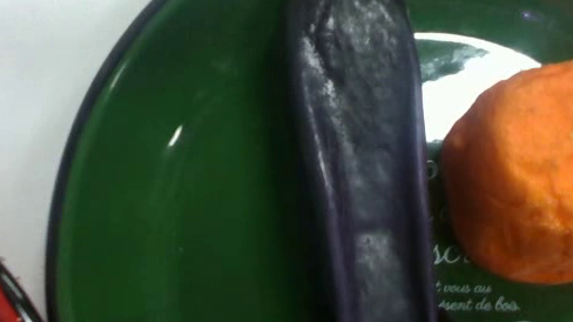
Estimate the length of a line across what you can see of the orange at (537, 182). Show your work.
Real size ≈ 5.8 cm
Edge pixels: (537, 68), (537, 283)
Size in pixels = 283 - 68 = 215 px
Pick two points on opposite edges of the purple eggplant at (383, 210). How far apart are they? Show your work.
Real size ≈ 2.6 cm
Edge pixels: (318, 216), (428, 206)
Size in pixels = √((428 - 318)² + (216 - 206)²) = 110 px
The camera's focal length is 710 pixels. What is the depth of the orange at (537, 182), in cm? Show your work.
Distance = focal length · real size / size in pixels = 710 · 5.8 / 215 = 19.2 cm
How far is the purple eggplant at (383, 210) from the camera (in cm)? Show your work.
Distance = focal length · real size / size in pixels = 710 · 2.6 / 110 = 16.8 cm
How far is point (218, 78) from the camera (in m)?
0.23
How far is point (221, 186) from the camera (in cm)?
22.9
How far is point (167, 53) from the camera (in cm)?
22.0
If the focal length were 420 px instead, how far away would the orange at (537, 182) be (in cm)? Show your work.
Distance = focal length · real size / size in pixels = 420 · 5.8 / 215 = 11.3 cm
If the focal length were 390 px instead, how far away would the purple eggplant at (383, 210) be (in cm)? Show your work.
Distance = focal length · real size / size in pixels = 390 · 2.6 / 110 = 9.2 cm
